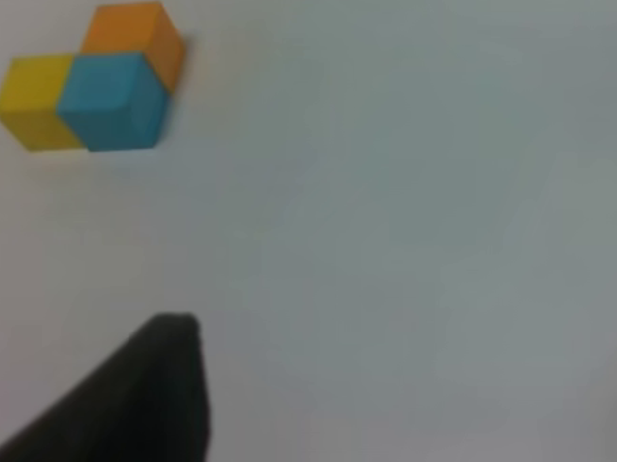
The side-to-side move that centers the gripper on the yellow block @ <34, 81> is 19 cm to the left.
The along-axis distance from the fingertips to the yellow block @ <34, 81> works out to 34 cm.
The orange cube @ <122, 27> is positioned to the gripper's left.
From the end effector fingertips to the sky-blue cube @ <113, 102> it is 36 cm.
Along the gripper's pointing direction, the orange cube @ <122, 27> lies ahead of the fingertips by 37 cm.
